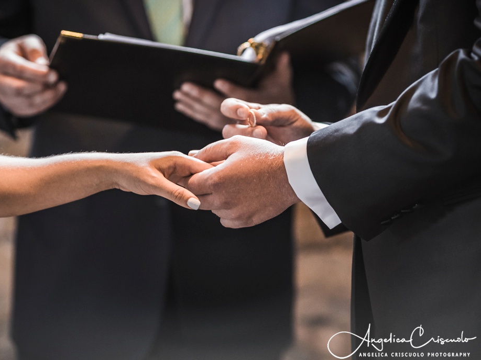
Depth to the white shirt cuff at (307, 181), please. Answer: Estimated at 662 millimetres.
